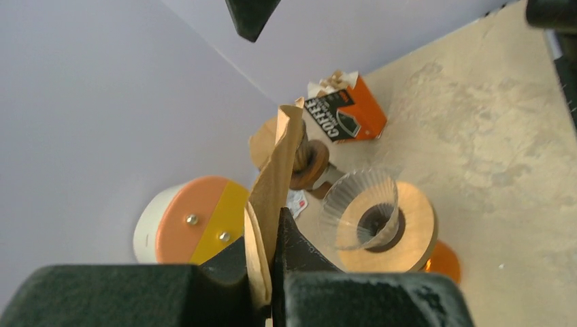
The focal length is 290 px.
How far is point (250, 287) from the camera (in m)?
0.060
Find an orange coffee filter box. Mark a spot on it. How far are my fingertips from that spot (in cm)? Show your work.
Where the fingertips would meet: pixel (277, 216), depth ~ 14.8 cm
Orange coffee filter box: pixel (343, 108), depth ~ 60.9 cm
Forward = object depth - fingertip depth = 60.9 - 14.8 = 46.1 cm
Right of the fingertips ~ 11.3 cm
Down from the fingertips ~ -14.5 cm
Total distance = sqrt(forward**2 + right**2 + down**2) = sqrt(46.1**2 + 11.3**2 + (-14.5)**2) = 49.6 cm
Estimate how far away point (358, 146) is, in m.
0.654
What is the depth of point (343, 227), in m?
0.348
